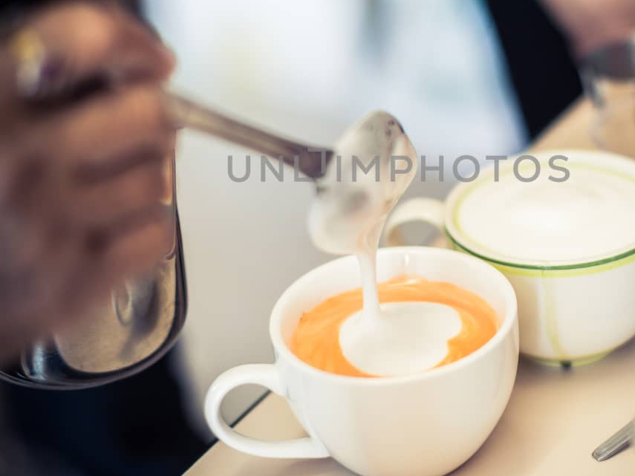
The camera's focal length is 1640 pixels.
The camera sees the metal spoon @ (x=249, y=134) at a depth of 24.2in.
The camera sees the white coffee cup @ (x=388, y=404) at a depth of 24.8in.
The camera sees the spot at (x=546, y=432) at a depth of 27.4in.
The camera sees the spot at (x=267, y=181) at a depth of 38.6in.
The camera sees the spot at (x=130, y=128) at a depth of 22.4in.
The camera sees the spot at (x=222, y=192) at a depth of 38.1in.
